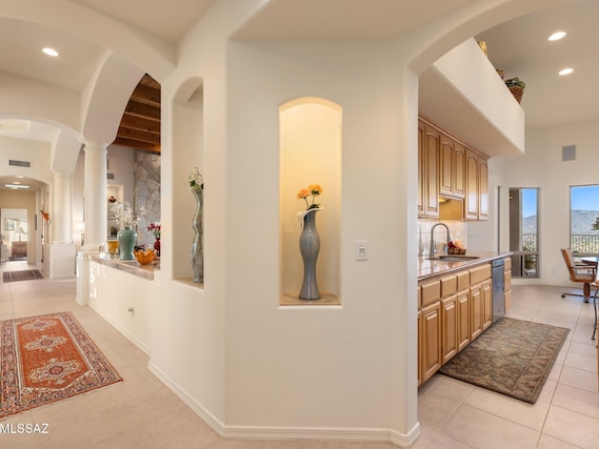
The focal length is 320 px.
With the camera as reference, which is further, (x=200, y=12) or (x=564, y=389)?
(x=564, y=389)

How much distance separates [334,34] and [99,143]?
4.62 meters

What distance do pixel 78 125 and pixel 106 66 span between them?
170cm

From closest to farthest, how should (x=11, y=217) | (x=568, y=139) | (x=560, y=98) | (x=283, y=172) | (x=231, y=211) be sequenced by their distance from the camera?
(x=231, y=211) < (x=283, y=172) < (x=560, y=98) < (x=568, y=139) < (x=11, y=217)

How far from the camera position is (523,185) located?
7.12 meters

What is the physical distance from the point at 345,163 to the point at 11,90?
5.04 metres

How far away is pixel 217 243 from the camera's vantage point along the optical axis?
199 centimetres

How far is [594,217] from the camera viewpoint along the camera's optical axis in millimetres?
6737

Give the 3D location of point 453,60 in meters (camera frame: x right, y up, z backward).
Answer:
(1.23, 1.32, -2.58)

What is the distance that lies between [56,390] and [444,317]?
10.5 feet

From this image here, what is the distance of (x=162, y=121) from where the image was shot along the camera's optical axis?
106 inches

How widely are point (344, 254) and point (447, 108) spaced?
206cm

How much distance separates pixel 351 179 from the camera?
197cm

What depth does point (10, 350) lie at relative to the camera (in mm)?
3167

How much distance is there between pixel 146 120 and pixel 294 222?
5.26 metres

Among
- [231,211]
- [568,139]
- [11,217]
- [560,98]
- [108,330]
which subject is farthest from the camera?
[11,217]

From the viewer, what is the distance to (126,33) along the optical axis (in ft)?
7.43

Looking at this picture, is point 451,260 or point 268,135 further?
point 451,260

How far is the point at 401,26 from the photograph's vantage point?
1838mm

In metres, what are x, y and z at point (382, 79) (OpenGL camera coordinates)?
(0.51, 0.89, -1.96)

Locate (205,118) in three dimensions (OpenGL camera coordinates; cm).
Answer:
(-63, 71, -211)

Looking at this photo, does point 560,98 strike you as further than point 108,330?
Yes

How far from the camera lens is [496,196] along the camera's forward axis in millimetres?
6959
